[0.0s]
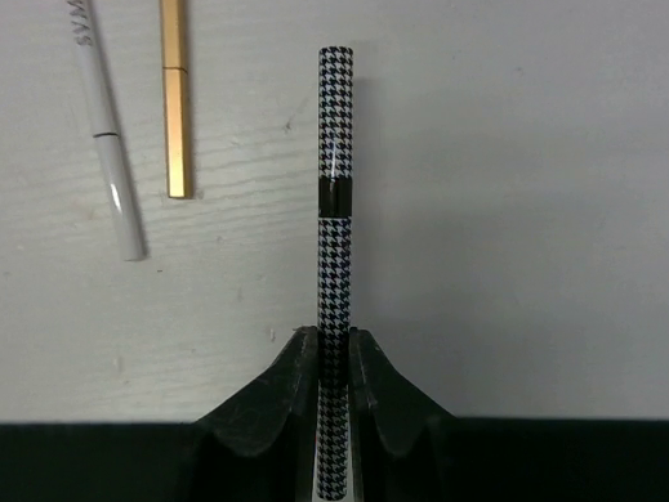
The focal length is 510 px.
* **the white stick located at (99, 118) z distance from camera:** 159 millimetres
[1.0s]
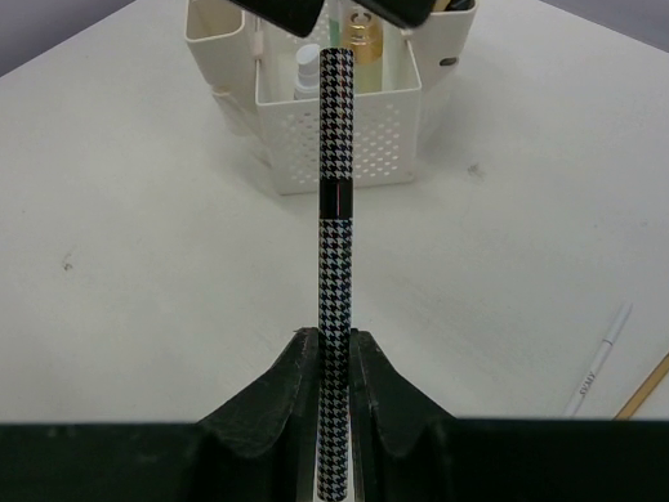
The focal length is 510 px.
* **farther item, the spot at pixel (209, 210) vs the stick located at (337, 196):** the spot at pixel (209, 210)
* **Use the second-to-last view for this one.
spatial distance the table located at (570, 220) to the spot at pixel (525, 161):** 24 millimetres
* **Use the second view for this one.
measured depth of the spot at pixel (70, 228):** 441 millimetres
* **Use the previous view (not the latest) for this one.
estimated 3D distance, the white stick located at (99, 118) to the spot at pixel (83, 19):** 31 millimetres
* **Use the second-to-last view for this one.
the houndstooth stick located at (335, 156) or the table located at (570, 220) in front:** the houndstooth stick
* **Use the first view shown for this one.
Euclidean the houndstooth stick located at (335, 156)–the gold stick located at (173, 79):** 60 millimetres
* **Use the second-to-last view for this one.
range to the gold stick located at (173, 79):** 157 millimetres
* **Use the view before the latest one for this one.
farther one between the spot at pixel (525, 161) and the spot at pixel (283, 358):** the spot at pixel (525, 161)
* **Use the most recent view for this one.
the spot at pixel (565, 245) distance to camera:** 399 millimetres
